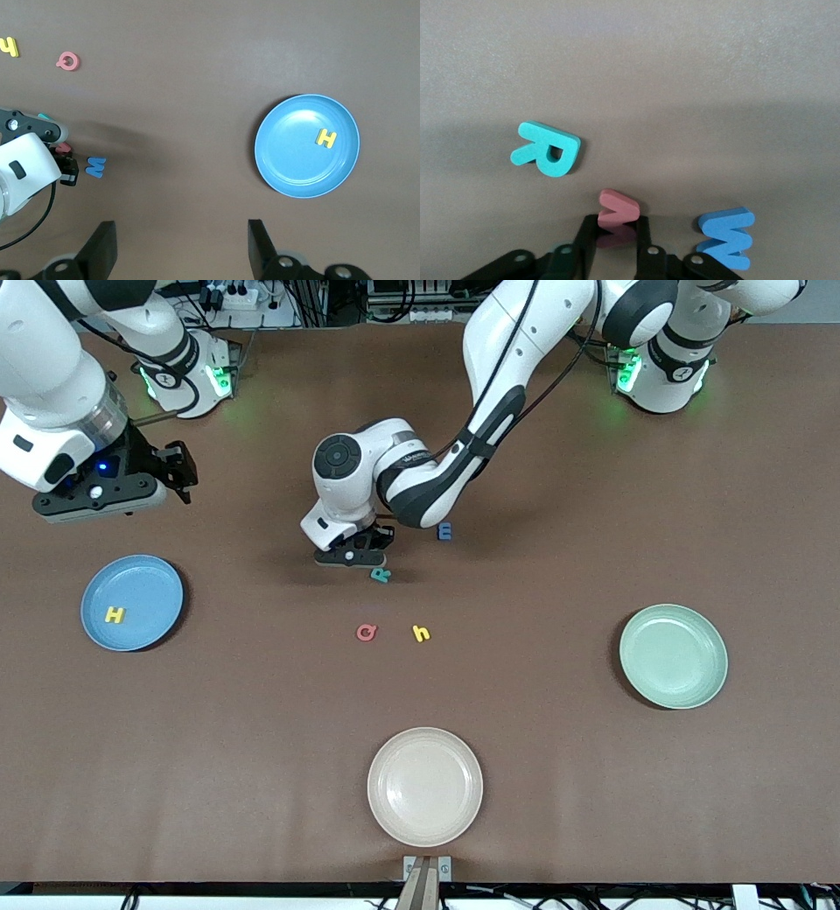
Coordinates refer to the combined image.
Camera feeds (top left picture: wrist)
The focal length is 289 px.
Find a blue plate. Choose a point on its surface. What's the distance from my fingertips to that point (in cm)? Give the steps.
Where the fingertips would meet: pixel (181, 228), depth ≈ 16.4 cm
Blue plate: pixel (296, 160), depth ≈ 55.1 cm
Ahead = object depth − fingertip depth = 55.1 − 16.4 = 38.7 cm
Right of the fingertips ≈ 19.4 cm
Down from the fingertips ≈ 1.0 cm
Total distance = √(ahead² + right² + down²) = √(38.7² + 19.4² + 1.0²) = 43.3 cm
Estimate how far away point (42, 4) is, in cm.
49.5
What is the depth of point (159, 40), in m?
0.513
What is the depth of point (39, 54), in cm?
50.7
